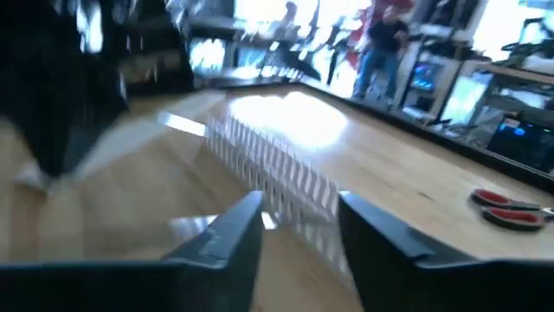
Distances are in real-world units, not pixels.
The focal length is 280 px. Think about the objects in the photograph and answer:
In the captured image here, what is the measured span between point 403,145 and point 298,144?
21.3 centimetres

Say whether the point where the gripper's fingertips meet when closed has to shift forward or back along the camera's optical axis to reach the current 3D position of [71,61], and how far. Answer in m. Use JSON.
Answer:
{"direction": "forward", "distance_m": 0.066}

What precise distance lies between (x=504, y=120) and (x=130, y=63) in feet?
11.51

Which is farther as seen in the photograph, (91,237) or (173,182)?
(173,182)

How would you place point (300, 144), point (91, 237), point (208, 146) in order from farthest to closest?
point (300, 144) > point (208, 146) > point (91, 237)

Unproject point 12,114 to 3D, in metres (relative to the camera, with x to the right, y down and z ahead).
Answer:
(-0.154, -0.025, 0.162)

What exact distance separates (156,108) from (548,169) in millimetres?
3331

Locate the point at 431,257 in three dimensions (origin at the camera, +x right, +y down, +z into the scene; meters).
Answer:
(0.033, 0.021, 0.059)

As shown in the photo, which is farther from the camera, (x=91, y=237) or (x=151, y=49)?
(x=91, y=237)

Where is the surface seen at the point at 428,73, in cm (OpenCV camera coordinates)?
(172.7, -95.8, 318.5)

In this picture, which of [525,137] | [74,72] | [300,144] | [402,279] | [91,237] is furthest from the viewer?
[525,137]

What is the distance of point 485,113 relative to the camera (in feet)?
9.59

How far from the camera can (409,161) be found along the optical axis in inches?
18.61

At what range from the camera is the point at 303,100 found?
2.307ft

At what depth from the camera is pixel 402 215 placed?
33.8 cm

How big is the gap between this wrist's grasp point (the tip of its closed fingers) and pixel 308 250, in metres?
0.18

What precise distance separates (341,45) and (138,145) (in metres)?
3.38

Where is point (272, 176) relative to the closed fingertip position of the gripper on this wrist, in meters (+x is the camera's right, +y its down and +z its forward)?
(-0.017, 0.005, 0.224)

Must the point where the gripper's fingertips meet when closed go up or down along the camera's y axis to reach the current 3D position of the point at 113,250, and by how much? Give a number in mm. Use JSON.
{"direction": "down", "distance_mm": 62}

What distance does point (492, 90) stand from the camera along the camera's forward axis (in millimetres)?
2836

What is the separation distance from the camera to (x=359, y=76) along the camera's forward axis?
3491 millimetres

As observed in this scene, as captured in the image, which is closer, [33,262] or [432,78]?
[33,262]

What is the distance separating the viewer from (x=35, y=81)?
169 millimetres

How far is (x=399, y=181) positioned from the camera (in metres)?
0.41

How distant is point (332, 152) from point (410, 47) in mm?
3324

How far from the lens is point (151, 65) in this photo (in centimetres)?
21.3

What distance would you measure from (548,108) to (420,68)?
48.33 inches
